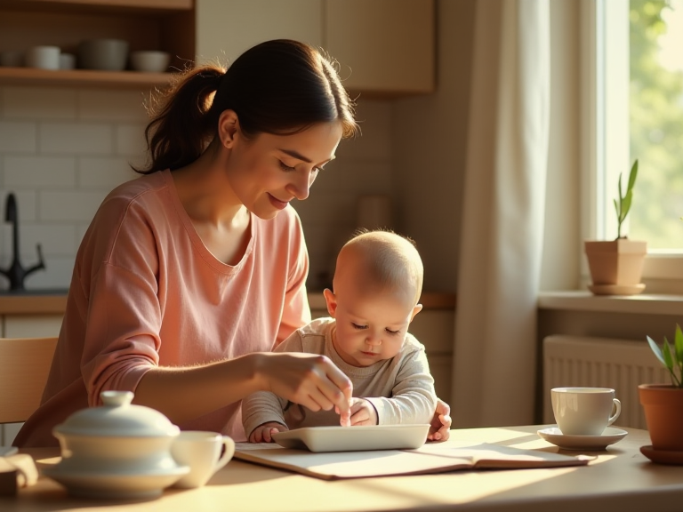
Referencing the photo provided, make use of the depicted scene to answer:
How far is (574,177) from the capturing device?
347 centimetres

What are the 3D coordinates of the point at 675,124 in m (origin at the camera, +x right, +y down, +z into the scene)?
(0.94, -0.37, 3.06)

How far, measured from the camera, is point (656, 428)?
4.95ft

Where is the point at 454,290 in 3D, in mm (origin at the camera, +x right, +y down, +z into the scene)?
(394, 119, 3777)

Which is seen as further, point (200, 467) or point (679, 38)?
point (679, 38)

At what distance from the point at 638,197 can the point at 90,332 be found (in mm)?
1996

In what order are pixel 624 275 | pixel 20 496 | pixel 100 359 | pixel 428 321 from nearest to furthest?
pixel 20 496 → pixel 100 359 → pixel 624 275 → pixel 428 321

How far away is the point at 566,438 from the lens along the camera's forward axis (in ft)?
5.32

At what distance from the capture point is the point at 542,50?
3224 mm

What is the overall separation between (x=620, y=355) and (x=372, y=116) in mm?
1755

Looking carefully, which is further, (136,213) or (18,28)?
(18,28)

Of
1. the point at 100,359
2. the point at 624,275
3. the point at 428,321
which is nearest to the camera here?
the point at 100,359

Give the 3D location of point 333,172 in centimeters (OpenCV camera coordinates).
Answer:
(-3, -32, 418)

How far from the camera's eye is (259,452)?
1532mm

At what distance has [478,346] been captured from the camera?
3.33 m

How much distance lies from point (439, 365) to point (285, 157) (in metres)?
1.82

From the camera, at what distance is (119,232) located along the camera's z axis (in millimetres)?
1806

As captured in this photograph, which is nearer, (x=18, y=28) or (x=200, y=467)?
(x=200, y=467)

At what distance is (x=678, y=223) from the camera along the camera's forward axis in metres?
3.06

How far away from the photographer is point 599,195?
3.39 m

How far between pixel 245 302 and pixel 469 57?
1.94 meters

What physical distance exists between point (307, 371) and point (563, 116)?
223 cm

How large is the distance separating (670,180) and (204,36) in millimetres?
1557
